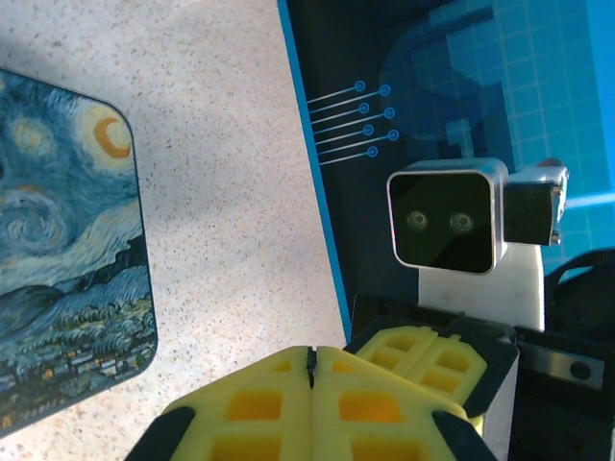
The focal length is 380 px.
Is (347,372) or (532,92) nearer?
(347,372)

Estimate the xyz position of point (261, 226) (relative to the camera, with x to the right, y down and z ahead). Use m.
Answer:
(-0.053, -0.004, 0.438)

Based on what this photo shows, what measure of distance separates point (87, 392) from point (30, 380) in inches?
0.92

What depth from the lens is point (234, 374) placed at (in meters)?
0.074

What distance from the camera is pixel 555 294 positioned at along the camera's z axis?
19.7cm

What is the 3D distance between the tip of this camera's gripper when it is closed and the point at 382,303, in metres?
0.085

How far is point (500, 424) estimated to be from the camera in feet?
0.347

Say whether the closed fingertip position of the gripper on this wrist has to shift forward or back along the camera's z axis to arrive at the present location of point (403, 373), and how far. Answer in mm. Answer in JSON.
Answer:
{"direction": "forward", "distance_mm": 22}

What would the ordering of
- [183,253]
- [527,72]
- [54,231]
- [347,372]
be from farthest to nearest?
[527,72]
[183,253]
[54,231]
[347,372]

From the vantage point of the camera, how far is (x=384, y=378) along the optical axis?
7.2 cm

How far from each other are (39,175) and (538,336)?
202mm

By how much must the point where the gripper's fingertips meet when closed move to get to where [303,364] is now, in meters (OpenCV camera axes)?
(-0.002, -0.006, -0.014)

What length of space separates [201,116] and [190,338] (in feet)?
0.684

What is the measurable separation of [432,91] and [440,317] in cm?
51.9

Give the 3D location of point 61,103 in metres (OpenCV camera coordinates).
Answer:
(-0.102, -0.053, 0.154)

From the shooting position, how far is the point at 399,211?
0.156m

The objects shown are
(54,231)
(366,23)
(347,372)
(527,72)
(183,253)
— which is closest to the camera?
(347,372)

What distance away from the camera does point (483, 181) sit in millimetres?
134

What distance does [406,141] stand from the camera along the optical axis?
2.000 ft

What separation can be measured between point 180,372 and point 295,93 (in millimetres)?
472

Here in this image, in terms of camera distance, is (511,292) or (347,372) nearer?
(347,372)

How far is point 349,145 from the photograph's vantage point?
64.7 cm

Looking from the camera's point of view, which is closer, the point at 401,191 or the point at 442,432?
the point at 442,432

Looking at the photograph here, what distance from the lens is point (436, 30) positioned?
568mm

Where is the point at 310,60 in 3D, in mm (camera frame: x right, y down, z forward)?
(6, -298, 652)

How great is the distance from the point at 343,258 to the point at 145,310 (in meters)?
0.519

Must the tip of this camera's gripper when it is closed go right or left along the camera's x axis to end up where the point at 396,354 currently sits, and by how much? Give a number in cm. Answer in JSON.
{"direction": "right", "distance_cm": 2.9}
